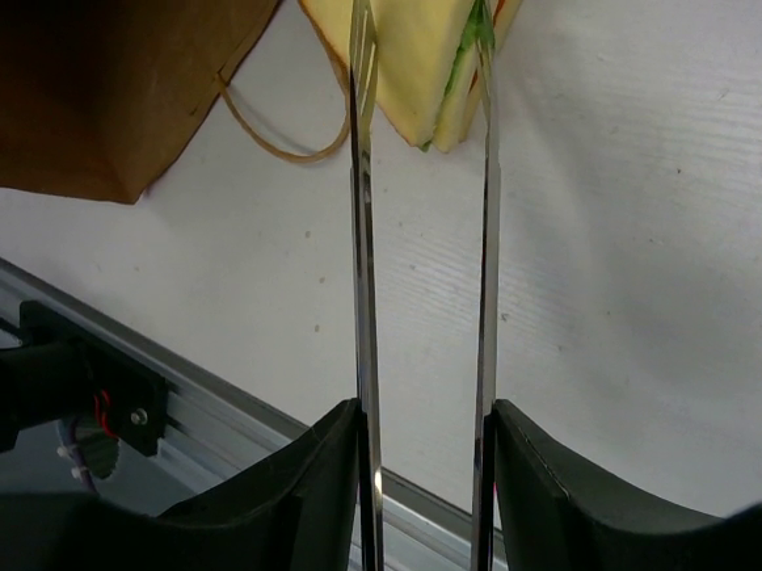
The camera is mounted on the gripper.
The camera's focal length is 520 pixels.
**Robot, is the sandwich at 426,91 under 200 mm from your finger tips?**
Yes

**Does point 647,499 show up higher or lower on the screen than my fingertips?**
Lower

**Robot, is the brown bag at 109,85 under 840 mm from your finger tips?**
Yes

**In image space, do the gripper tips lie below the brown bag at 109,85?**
Yes

